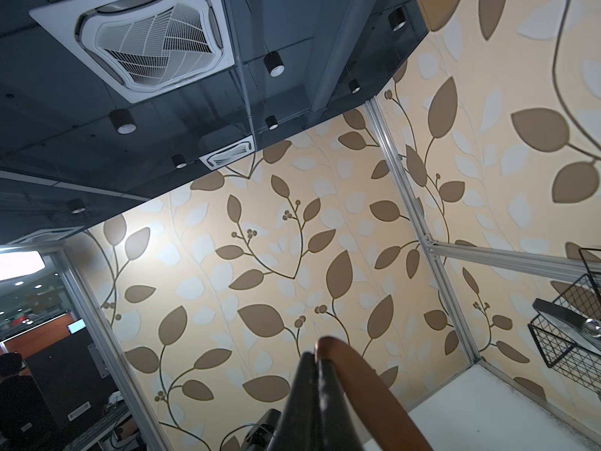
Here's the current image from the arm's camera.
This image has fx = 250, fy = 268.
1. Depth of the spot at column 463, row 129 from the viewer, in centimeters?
~57.3 cm.
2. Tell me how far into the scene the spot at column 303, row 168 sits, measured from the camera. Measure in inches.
~35.0 in.
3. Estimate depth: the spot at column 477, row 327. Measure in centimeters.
~81.1 cm.
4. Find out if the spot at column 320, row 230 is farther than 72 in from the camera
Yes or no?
No.
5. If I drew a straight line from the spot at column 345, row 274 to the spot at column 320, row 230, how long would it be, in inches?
~6.8 in.
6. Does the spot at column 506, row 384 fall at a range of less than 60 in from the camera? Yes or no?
Yes.
